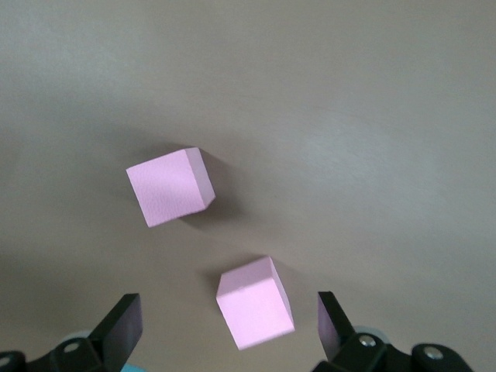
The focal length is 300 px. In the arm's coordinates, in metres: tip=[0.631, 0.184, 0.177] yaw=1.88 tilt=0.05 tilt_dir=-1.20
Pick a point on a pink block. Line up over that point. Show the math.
Pink block: at (171, 184)
Spot straight below the gripper: (246, 221)
Error right in the picture: about -0.065 m
Error up in the picture: about 0.050 m
Picture right, in the arm's axes = (cos(yaw), sin(yaw)) = (cos(1.88), sin(1.88)) = (-0.304, 0.953)
Picture up, in the arm's axes = (-sin(yaw), cos(yaw)) = (-0.953, -0.304)
Move = error right * picture right + error up * picture up = -0.065 * (-0.304, 0.953) + 0.050 * (-0.953, -0.304) = (-0.028, -0.077) m
Goal = tip + move = (0.631, 0.184) + (-0.028, -0.077) = (0.603, 0.107) m
Length of the move = sqrt((-0.028)^2 + (-0.077)^2) = 0.082 m
Lined up to begin with (within 0.02 m)? 0.082 >= 0.02, so no
